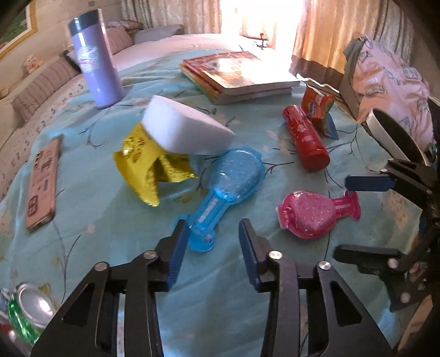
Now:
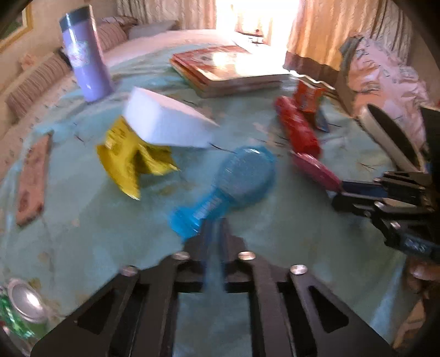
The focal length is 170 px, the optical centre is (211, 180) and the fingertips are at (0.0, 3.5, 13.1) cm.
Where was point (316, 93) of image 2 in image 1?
[324, 99]
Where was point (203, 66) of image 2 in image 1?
[215, 72]
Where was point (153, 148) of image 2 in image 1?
[172, 156]
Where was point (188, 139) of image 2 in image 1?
[207, 147]
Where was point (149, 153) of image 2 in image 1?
[168, 161]
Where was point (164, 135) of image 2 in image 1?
[185, 143]
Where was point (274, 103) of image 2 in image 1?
[285, 111]
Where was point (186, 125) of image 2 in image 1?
[205, 134]
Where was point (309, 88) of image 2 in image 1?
[318, 94]
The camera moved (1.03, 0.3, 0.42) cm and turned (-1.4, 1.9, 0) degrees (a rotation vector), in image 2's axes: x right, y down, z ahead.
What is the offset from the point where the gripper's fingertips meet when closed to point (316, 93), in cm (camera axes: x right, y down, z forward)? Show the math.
Same point in image 1: (324, 99)
Lens distortion: too large to triangulate
Depth ~ 16.8 cm
Right of the camera ~ 13.5 cm
Down from the camera ~ -11.4 cm
From the fingertips = (right, down, depth) - fingertips = (13.5, -11.4, 16.8) - (0.0, 3.5, 13.1) = (13.5, -14.9, 3.7) cm
Between the fingers? no
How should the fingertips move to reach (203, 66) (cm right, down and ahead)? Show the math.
Same point in image 1: (215, 72)
Lens distortion: too large to triangulate
Depth ~ 21.8 cm
Right of the camera ~ -1.2 cm
Down from the camera ~ -17.6 cm
From the fingertips = (right, down, depth) - fingertips = (-1.2, -17.6, 21.8) - (0.0, 3.5, 13.1) = (-1.2, -21.1, 8.7) cm
Between the fingers? no
